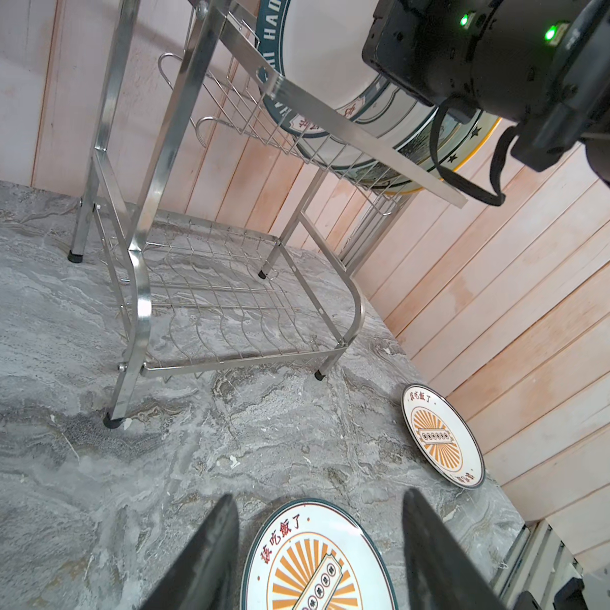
<question>How far is the plate at (x=314, y=566) from the end of the gripper fingers (mm)? Roughly is fine. Spell it out.</question>
<answer>Three hundred twenty-six millimetres</answer>
